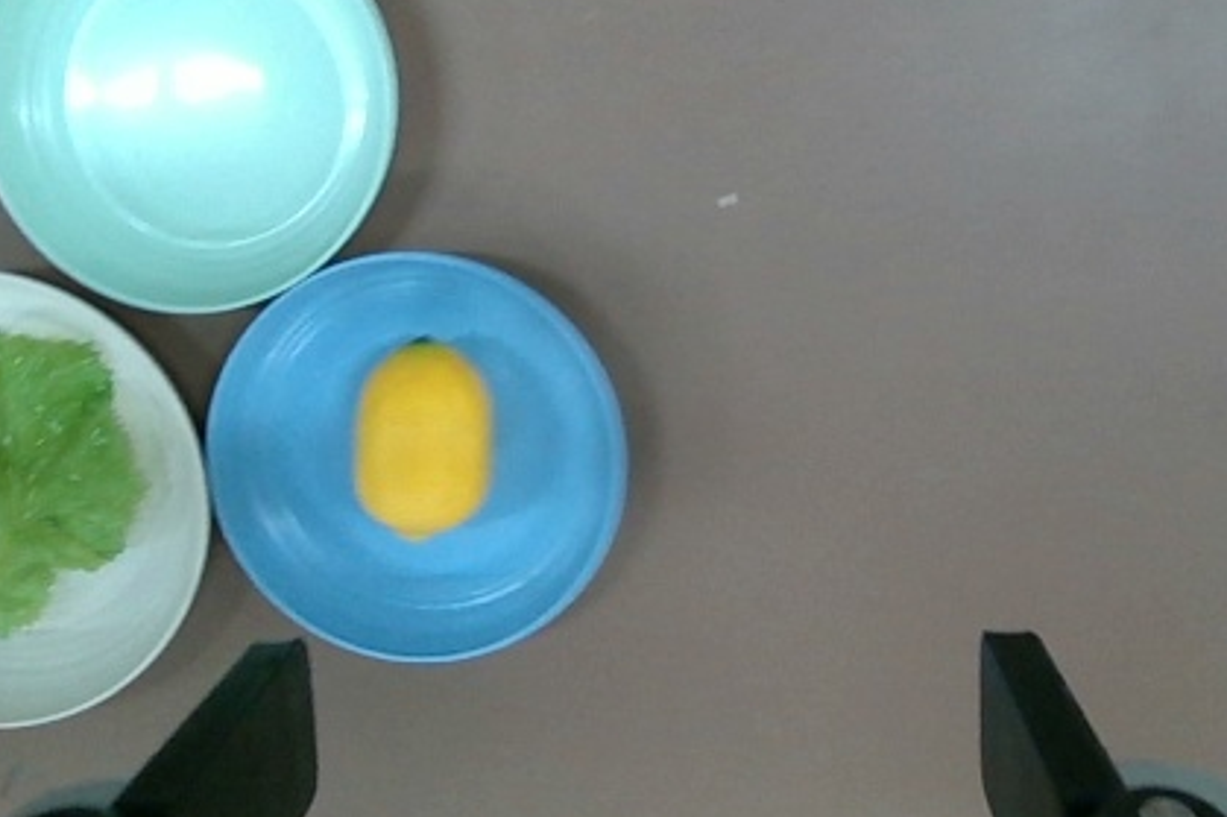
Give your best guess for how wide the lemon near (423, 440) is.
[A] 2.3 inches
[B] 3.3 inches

[A]

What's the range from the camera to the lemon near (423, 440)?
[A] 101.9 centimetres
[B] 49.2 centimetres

[B]

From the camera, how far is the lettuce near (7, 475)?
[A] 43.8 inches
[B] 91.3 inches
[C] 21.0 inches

[C]

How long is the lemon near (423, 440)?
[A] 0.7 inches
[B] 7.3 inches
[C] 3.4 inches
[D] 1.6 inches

[C]

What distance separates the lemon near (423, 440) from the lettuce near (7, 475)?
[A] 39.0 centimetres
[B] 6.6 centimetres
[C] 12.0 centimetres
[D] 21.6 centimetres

[D]

